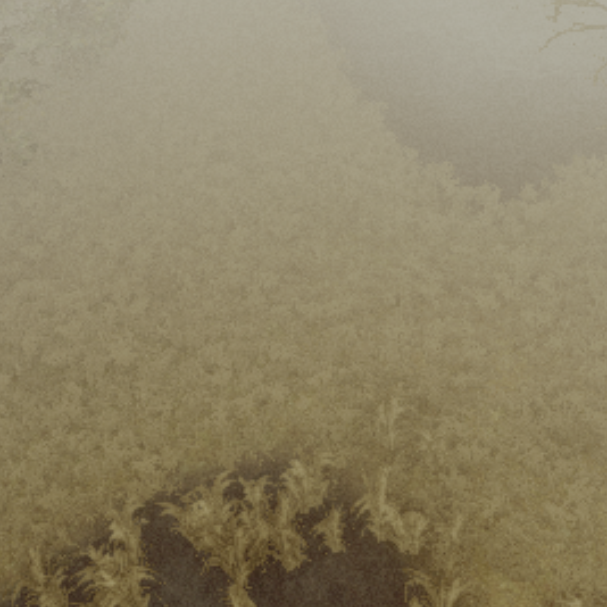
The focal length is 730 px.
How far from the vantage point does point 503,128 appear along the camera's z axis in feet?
72.9

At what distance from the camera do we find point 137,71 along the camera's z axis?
26.8 m

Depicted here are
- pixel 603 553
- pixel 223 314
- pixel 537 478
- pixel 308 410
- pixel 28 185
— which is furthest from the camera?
pixel 28 185

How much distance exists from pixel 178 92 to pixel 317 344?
12.9 metres

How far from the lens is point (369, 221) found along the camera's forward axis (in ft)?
63.2

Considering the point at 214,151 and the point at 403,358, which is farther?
the point at 214,151

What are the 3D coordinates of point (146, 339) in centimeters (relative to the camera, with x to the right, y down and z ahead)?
(-371, 71, 1780)

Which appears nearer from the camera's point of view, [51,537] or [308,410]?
[51,537]

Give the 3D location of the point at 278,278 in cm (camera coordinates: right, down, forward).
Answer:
(-60, -73, 1809)

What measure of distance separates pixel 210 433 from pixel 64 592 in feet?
12.7

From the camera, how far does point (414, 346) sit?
54.9 feet

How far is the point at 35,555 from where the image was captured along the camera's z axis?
1304 centimetres

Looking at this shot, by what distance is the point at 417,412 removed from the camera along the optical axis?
15.5 metres

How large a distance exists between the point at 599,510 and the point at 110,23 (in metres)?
20.5

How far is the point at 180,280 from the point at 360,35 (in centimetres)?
1447

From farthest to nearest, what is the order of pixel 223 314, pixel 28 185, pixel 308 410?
pixel 28 185, pixel 223 314, pixel 308 410

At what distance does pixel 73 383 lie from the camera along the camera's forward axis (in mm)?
16248

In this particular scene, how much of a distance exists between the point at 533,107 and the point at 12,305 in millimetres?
16600

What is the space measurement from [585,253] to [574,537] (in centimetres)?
715

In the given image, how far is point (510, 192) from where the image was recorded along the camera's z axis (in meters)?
20.1

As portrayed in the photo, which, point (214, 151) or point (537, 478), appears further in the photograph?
point (214, 151)

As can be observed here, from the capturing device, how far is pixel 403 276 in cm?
1738

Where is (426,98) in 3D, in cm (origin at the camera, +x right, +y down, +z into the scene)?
(421, -701, 2390)
